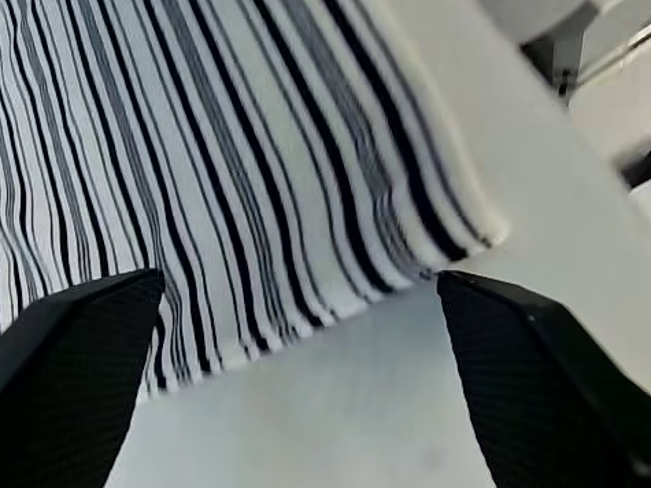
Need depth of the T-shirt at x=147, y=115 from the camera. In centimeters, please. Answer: 17 centimeters
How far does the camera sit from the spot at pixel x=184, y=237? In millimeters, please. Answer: 152 millimeters
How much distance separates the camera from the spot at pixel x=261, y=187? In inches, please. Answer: 5 inches
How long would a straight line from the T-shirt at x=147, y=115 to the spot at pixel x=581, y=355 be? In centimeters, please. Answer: 17 centimeters
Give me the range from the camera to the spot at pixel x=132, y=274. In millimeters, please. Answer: 90 millimeters
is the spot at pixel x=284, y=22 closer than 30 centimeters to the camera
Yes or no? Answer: yes
